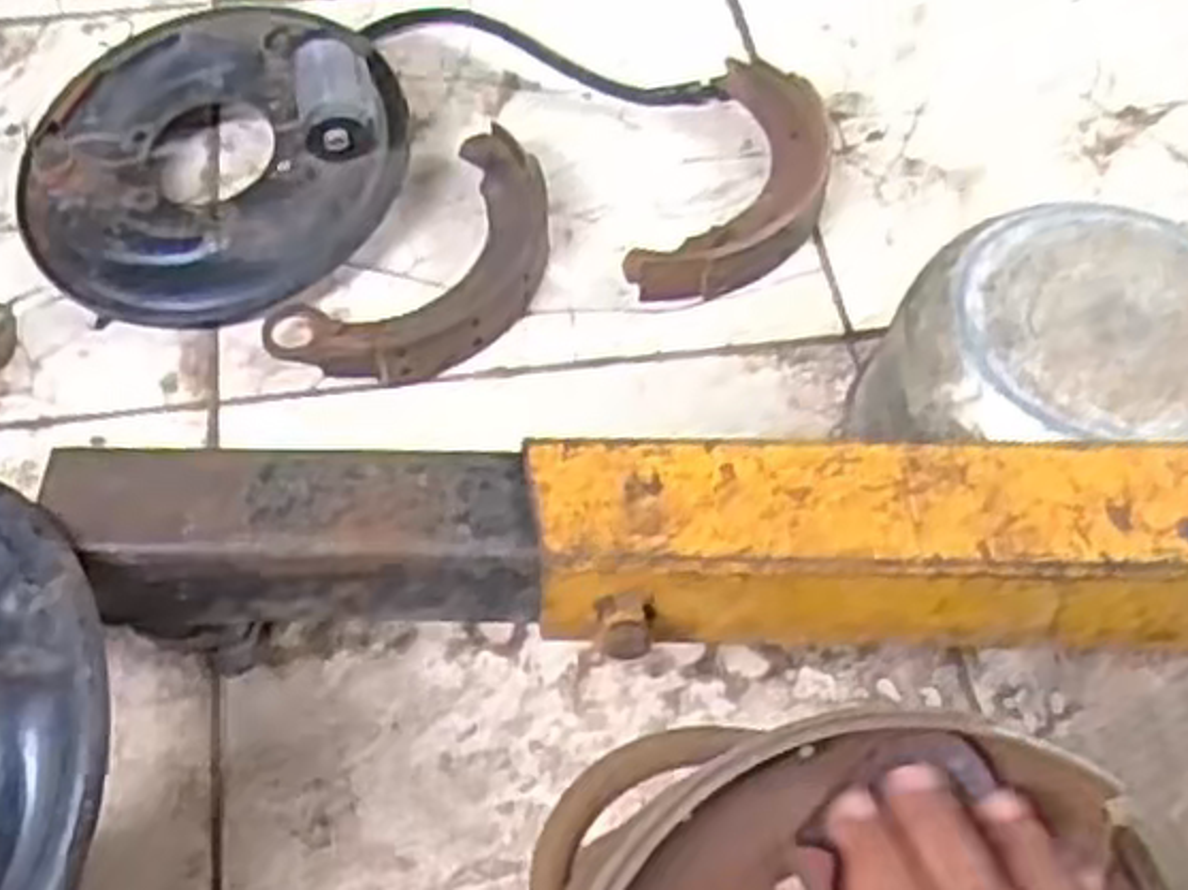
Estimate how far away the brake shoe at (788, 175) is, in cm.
97.1
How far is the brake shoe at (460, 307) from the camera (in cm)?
94.1
